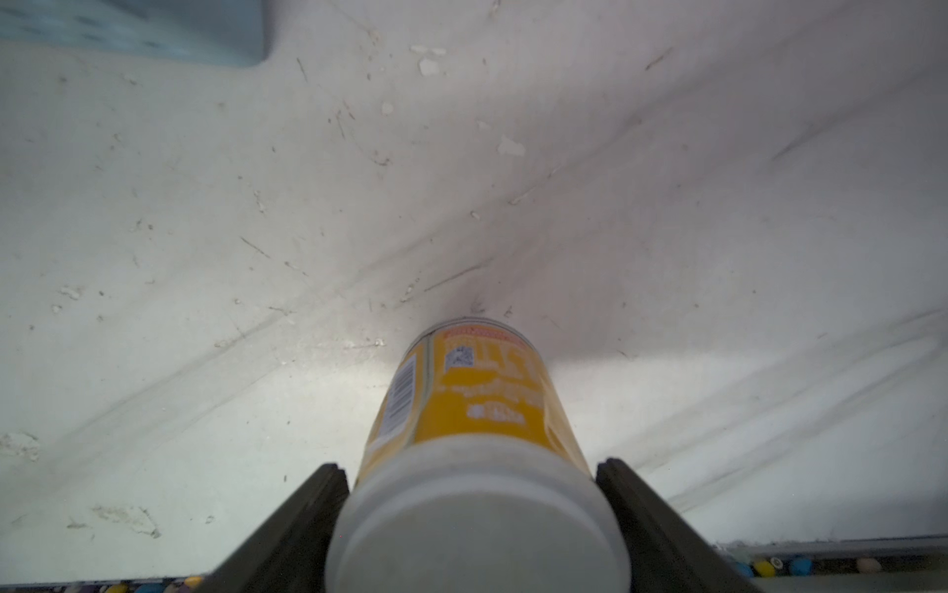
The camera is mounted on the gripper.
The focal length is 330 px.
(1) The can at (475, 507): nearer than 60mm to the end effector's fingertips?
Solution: yes
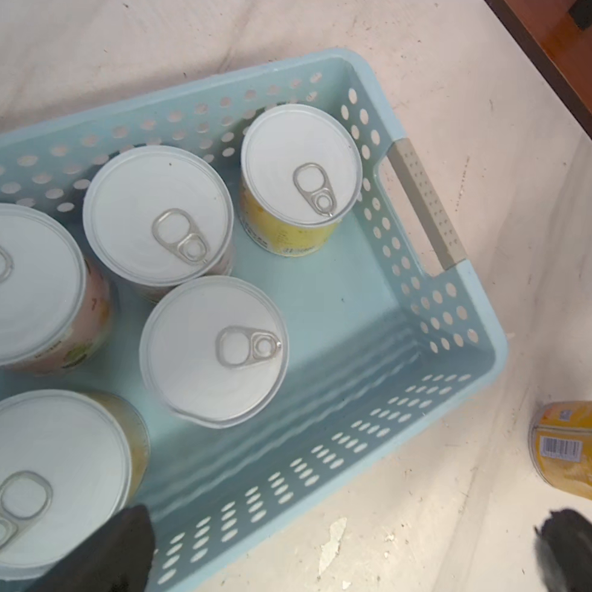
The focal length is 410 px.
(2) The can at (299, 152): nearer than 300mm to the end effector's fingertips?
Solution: yes
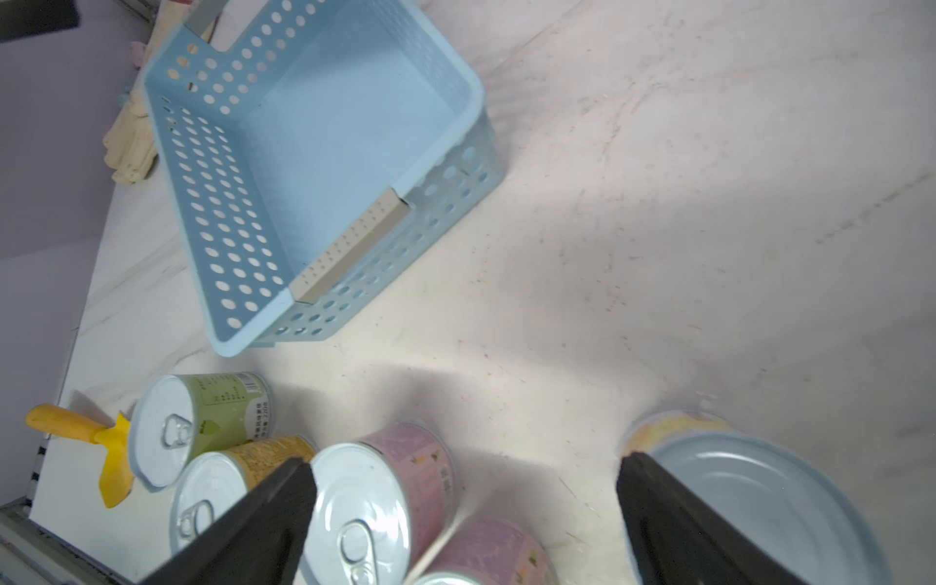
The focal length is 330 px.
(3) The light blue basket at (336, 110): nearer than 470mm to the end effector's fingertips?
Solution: yes
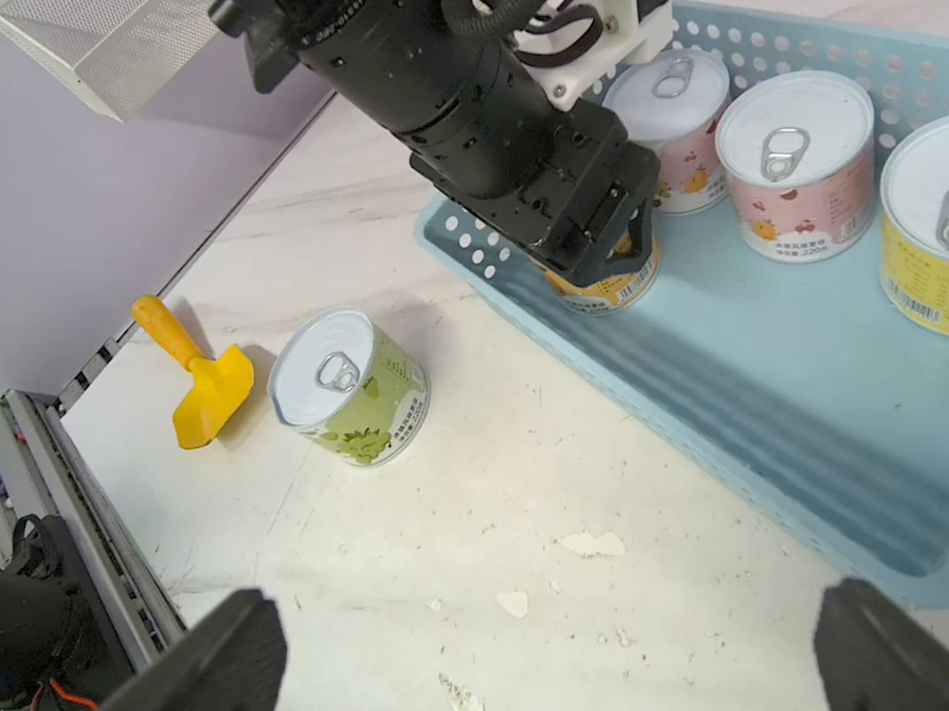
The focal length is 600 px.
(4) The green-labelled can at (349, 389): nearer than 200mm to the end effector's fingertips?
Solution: no
